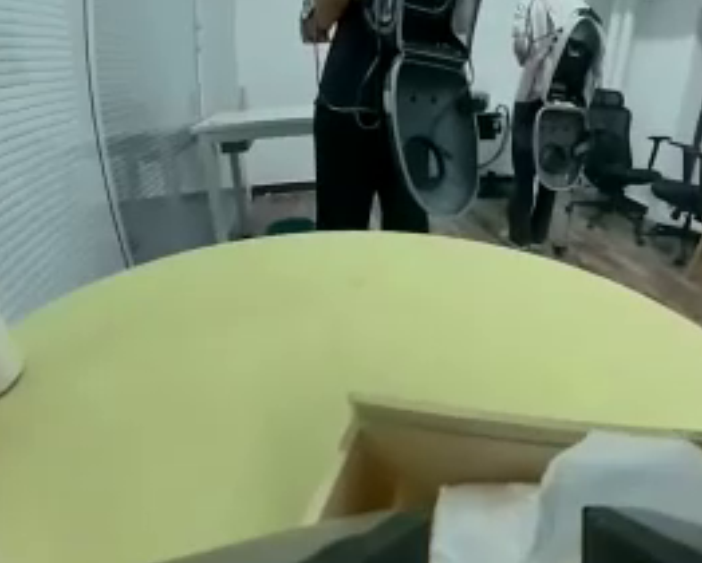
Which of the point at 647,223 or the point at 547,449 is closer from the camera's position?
the point at 547,449

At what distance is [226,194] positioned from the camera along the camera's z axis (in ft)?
8.18

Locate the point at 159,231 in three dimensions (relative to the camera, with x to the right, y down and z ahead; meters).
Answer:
(-0.646, -0.167, 1.397)

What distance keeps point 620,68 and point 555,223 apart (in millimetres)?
1678

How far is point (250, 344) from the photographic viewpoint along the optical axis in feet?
1.22

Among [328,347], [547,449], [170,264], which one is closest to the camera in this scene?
[547,449]

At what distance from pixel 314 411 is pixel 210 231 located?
190.5 centimetres

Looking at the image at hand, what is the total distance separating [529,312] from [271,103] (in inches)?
118.72

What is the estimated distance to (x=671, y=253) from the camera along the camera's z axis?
6.769ft

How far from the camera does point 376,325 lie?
0.38 metres

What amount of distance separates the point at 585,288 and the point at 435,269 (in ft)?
0.58

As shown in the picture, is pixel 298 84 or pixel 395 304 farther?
pixel 298 84

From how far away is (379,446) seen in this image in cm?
16.4

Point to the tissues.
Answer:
(550, 532)

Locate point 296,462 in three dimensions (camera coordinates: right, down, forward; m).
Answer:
(-0.039, 0.113, 0.251)

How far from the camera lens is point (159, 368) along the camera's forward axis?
0.35 metres

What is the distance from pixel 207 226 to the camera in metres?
2.00

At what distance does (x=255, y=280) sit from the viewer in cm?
47.8
